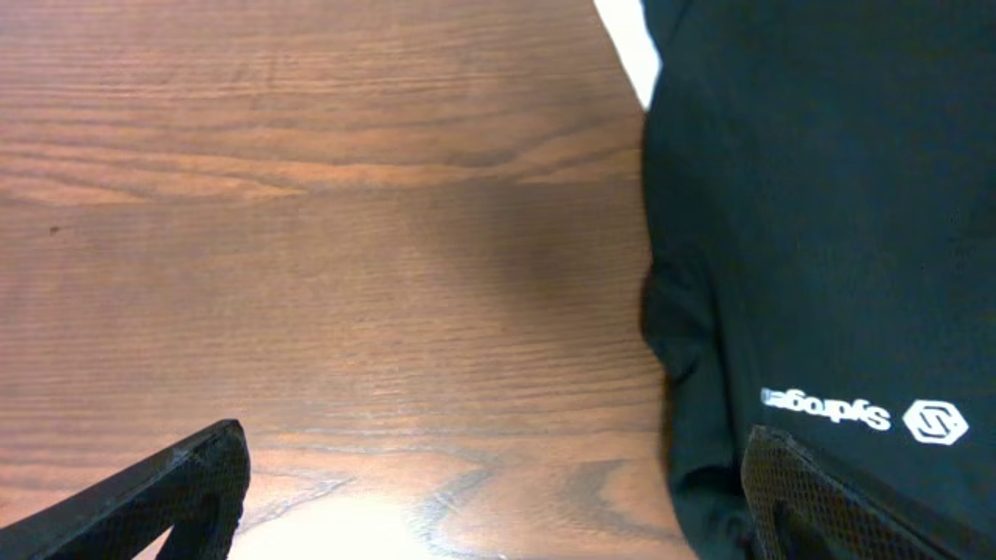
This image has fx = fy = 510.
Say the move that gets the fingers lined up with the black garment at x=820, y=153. To aim the arm at the black garment, jog it 20.6 cm to the right and 1.1 cm up.
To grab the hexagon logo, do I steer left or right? From the hand's current position, the hexagon logo is to the right.
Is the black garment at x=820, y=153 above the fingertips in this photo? Yes.
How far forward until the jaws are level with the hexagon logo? Measured along the approach axis, the fingertips are short of the hexagon logo by 14.8 cm.
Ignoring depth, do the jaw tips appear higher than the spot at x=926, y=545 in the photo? Yes.
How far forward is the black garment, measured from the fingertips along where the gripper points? The axial distance from the jaws to the black garment is 25.2 cm.
